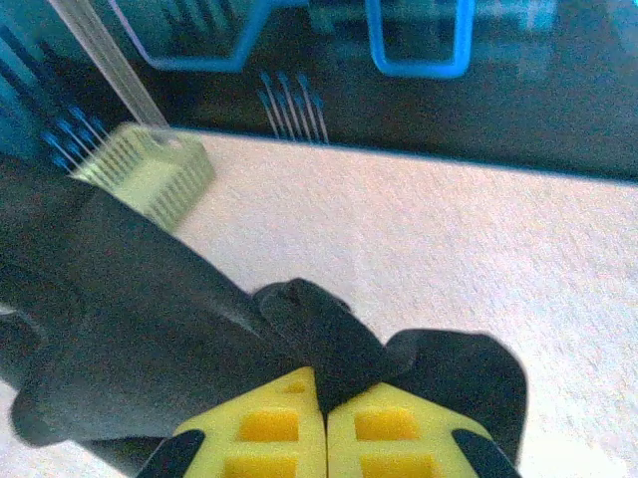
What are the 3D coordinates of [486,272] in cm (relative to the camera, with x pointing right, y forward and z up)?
(21.9, 51.2, -3.9)

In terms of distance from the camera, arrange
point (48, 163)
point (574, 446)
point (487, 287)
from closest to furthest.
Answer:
point (574, 446) → point (487, 287) → point (48, 163)

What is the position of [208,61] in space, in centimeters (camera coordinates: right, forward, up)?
(-20.0, 69.3, 32.5)

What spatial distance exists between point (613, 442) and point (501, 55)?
1.481 ft

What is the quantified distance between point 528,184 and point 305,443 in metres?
0.613

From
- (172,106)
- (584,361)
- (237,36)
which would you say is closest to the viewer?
(584,361)

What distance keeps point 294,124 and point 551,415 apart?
1.969ft

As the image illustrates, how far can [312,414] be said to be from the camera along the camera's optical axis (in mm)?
69

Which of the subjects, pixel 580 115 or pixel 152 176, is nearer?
pixel 580 115

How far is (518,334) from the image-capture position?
1.503 feet

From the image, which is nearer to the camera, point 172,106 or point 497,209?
point 497,209

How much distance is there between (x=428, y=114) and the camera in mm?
602

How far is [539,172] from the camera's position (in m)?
0.584

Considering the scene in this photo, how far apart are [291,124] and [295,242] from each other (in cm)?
26.0

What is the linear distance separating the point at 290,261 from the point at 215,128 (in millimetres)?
414

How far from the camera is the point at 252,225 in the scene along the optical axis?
0.651 meters

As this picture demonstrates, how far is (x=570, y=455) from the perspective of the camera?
0.382m

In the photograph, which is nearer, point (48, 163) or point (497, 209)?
point (497, 209)

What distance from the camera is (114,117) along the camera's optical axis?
31.96 inches

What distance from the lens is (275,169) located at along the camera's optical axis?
717 mm

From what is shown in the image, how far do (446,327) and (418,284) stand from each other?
6.9 centimetres

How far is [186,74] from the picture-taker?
741mm

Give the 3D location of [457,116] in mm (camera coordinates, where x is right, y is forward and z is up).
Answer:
(206, 586, 192)
